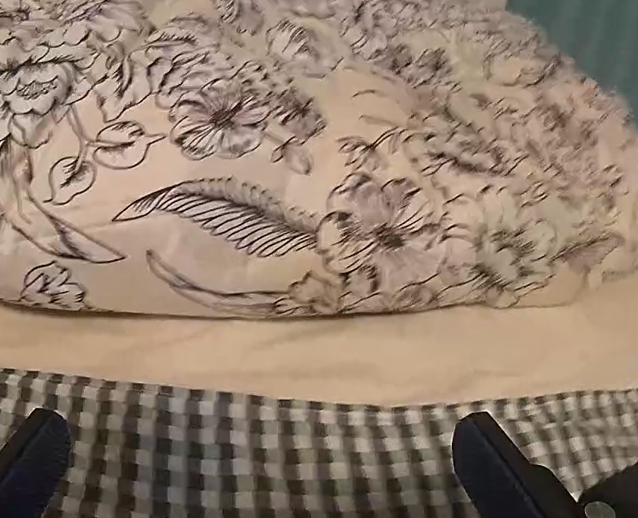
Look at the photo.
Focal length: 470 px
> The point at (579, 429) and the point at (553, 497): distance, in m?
Close to 0.262 m.
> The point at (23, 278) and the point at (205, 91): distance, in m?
Close to 0.187 m.
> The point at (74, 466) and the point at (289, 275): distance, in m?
Close to 0.186 m.
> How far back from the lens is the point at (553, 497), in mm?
Maybe 75 mm.
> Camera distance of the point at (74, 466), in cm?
Depth: 21.6 cm.
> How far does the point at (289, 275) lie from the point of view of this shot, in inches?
It's roughly 12.6 in from the lens.
